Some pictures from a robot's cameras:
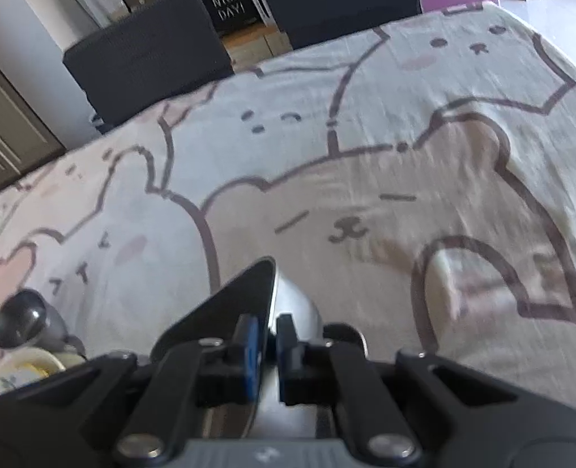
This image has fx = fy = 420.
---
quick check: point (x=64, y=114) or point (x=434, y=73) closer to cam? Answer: point (x=434, y=73)
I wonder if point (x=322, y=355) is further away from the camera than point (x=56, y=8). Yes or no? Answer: no
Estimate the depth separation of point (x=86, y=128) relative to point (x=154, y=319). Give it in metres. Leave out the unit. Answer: 1.94
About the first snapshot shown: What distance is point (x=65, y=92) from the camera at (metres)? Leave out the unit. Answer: 2.11
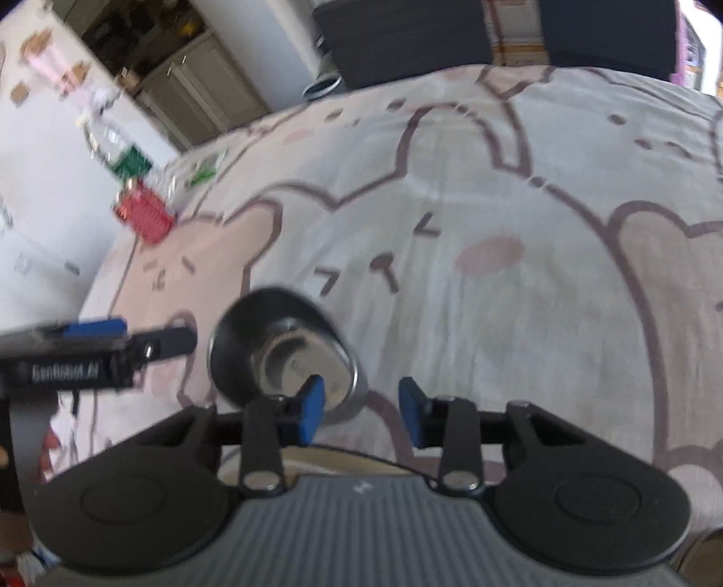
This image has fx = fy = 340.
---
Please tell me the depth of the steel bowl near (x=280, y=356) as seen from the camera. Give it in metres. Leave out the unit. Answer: 0.24
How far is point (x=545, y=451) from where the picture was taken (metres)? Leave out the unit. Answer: 0.06
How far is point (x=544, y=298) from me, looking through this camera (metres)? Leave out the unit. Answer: 0.19
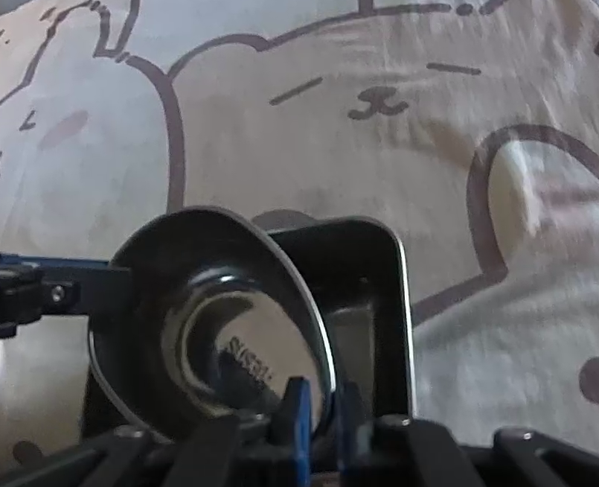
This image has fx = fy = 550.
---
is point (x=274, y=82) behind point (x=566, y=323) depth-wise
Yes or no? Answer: yes
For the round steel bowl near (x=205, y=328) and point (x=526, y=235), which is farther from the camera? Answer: point (x=526, y=235)
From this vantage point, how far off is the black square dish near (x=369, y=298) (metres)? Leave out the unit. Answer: 0.22
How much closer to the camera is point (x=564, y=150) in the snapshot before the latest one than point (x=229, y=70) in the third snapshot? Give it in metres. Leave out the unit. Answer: 0.15
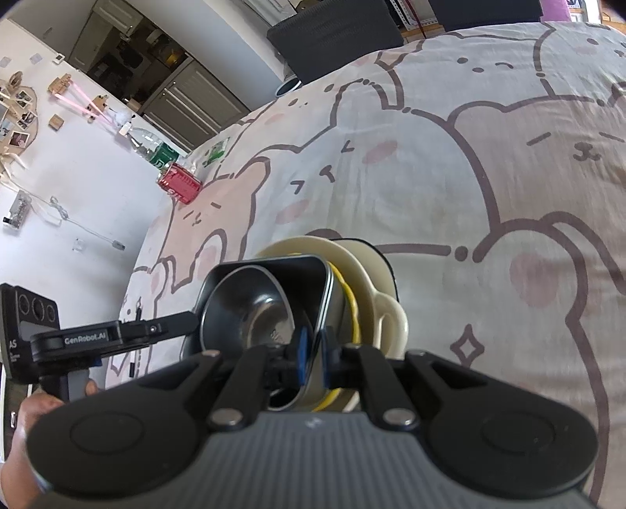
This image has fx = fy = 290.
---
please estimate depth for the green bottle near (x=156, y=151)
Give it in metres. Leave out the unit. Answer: 0.58
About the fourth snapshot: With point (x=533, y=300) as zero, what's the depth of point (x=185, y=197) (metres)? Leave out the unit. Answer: 0.41
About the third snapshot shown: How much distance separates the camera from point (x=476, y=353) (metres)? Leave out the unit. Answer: 0.23
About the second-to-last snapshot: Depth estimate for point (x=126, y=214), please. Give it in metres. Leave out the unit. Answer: 0.34
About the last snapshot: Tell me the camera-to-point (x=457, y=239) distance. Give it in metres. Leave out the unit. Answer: 0.24
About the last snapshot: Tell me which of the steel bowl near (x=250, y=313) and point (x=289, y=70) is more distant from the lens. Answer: point (x=289, y=70)
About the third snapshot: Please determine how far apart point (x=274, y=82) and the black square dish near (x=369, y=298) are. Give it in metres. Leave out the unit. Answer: 0.20
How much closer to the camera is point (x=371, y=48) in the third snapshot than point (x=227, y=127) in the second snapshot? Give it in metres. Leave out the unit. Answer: 1.87
